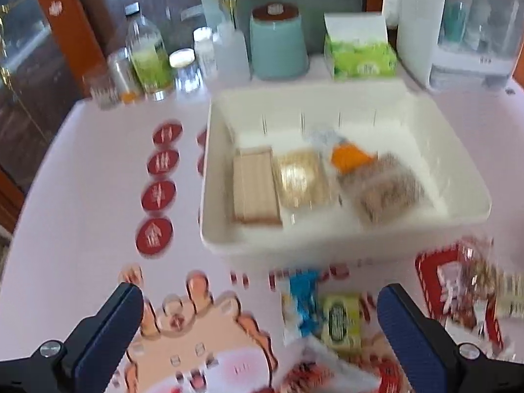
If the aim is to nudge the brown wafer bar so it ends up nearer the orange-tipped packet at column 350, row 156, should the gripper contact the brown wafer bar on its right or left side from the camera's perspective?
left

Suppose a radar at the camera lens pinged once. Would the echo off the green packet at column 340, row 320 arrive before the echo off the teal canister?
yes

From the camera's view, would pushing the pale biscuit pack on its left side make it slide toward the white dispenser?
yes

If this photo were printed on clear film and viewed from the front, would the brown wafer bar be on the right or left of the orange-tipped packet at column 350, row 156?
left

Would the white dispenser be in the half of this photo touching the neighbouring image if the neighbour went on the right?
yes

